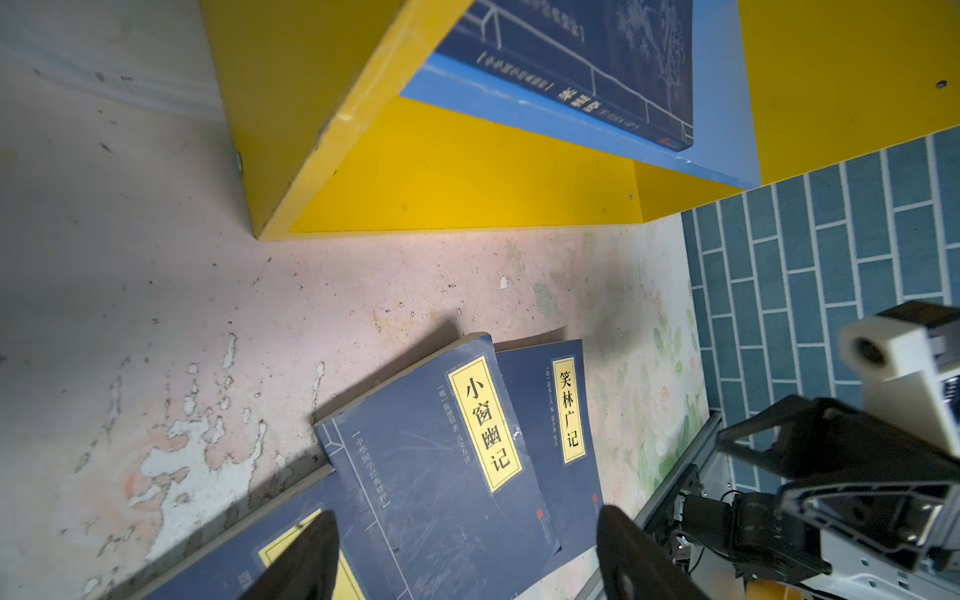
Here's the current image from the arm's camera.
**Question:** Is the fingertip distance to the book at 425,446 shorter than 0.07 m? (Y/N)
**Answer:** N

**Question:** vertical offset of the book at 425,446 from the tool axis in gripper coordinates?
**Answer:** 0.077 m down

